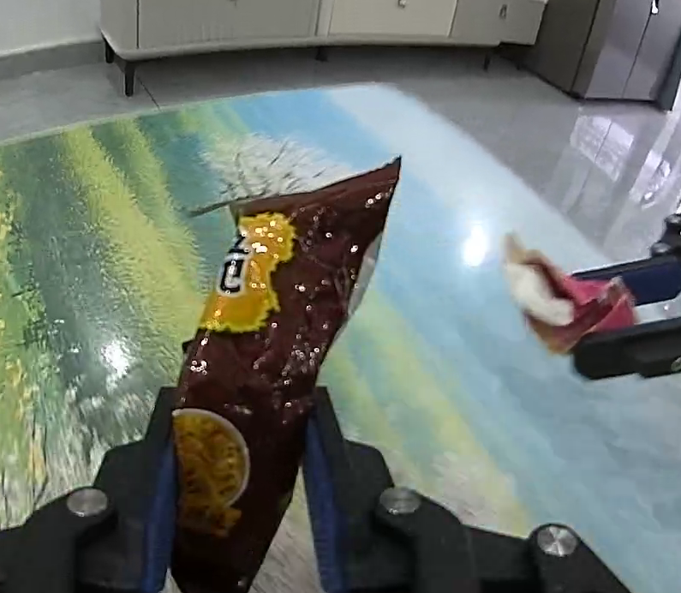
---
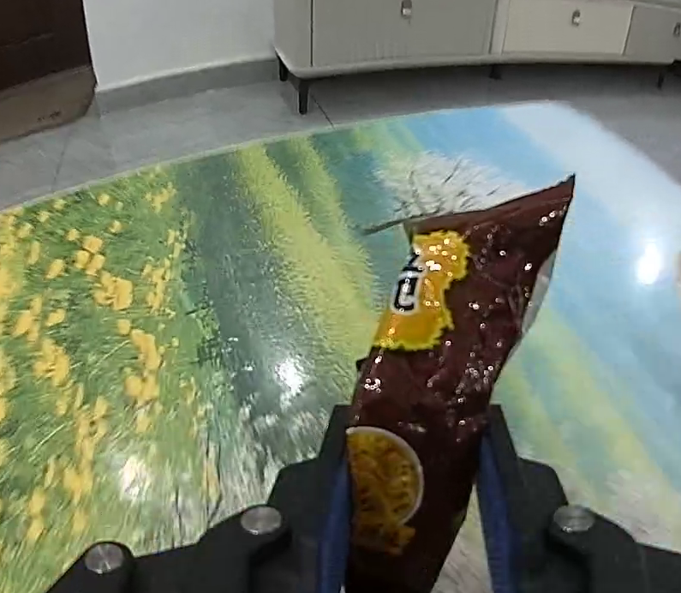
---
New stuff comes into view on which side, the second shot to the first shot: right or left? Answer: Right.
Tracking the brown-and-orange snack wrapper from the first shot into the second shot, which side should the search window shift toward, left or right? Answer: Right.
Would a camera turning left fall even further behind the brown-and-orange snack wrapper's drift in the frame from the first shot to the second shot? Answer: Yes.
